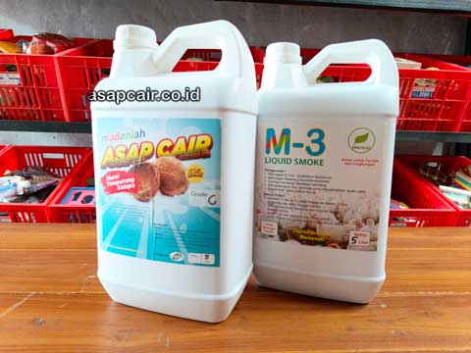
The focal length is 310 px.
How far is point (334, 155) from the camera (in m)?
0.369
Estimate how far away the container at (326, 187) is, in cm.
43.3
